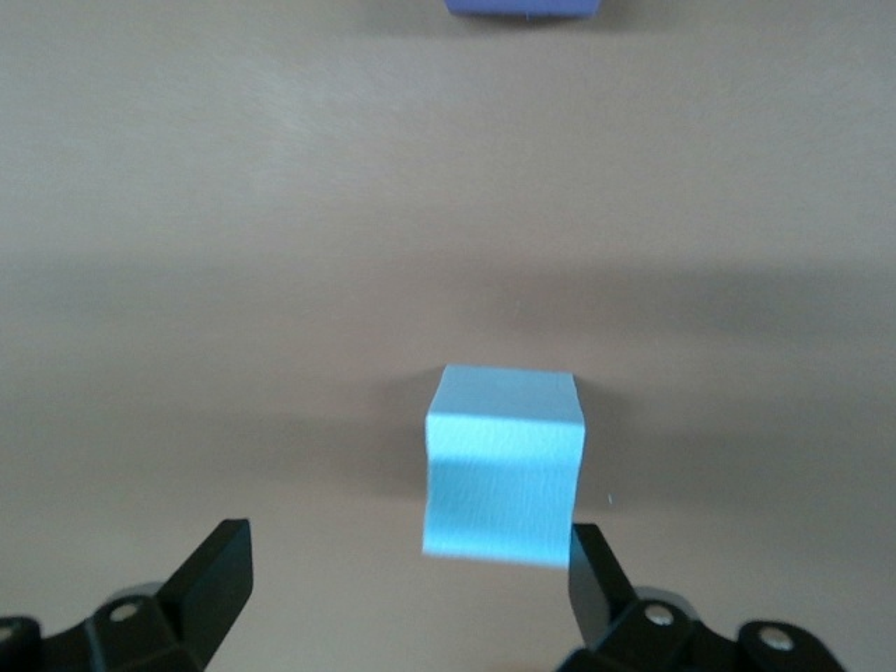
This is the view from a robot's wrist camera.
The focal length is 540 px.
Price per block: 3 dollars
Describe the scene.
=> A light blue block sits on a plain greyish surface, near the open black fingers of a gripper. Part of a blue-purple block shows at the top edge. Soft shadows fall across the surface.
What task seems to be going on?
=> The gripper seems to be about to pick up a block.
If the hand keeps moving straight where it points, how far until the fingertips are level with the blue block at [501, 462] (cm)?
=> 3.8
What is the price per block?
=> The price is 3 dollars per block.
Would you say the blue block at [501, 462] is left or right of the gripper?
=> right
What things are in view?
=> Two blocks, black gripper fingers, plain surface
